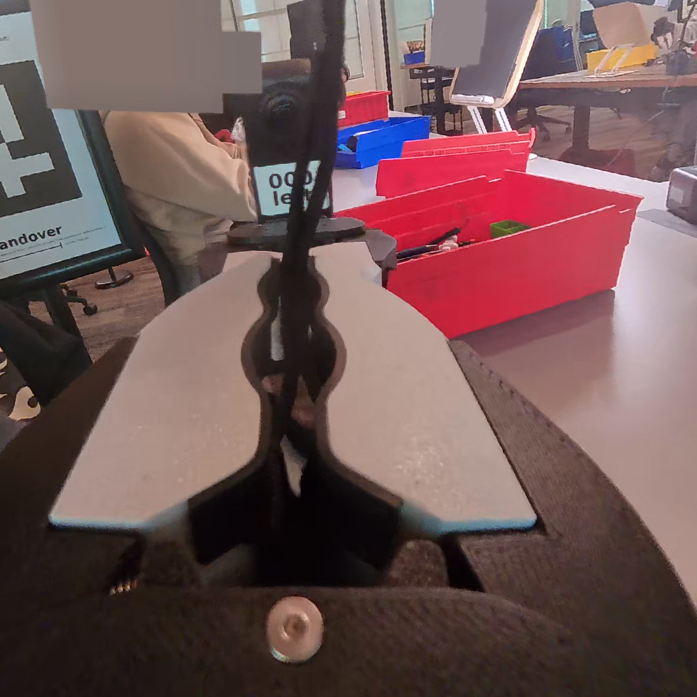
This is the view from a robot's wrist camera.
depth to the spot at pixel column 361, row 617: 2 inches.
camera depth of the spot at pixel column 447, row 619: 2 inches.
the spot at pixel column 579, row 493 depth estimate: 3 inches.
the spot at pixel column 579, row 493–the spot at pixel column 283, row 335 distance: 4 inches.
